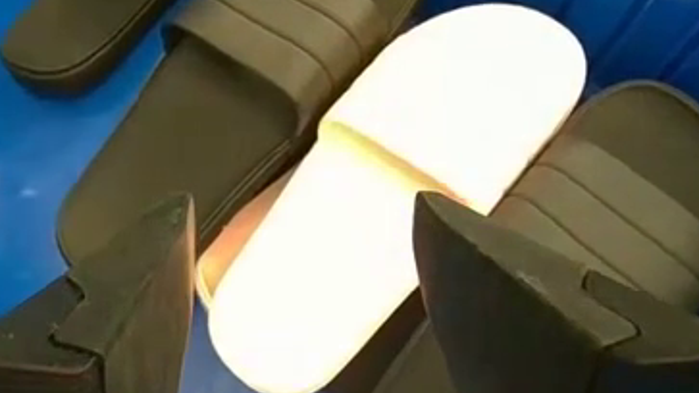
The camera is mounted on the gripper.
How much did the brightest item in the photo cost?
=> The photo doesn't show its price, so I can't tell.
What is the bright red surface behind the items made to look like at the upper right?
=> It's blue, not red
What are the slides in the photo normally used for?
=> Wearing on the feet
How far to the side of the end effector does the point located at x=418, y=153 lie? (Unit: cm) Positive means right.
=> 6.8
